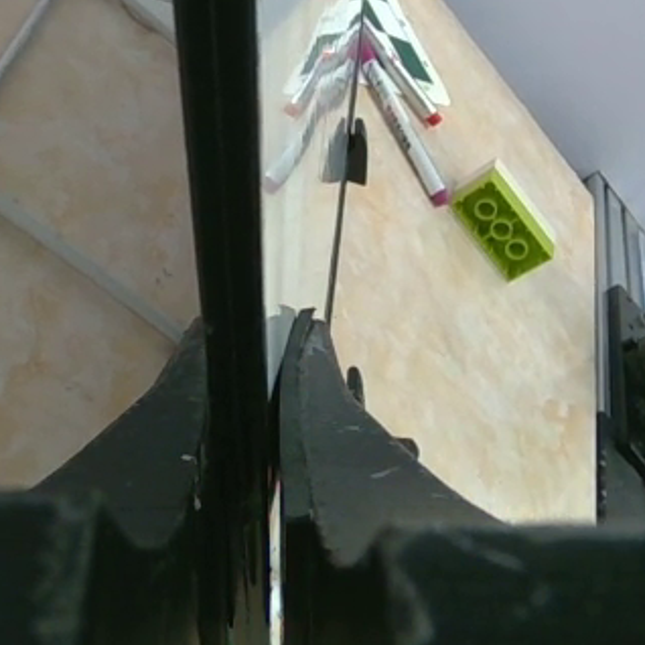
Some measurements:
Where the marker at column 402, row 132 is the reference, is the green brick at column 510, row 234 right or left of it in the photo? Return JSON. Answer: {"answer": "right"}
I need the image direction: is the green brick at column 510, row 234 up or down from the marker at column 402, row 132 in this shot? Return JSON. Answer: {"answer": "down"}
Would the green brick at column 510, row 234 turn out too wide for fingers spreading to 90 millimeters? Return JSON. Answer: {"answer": false}
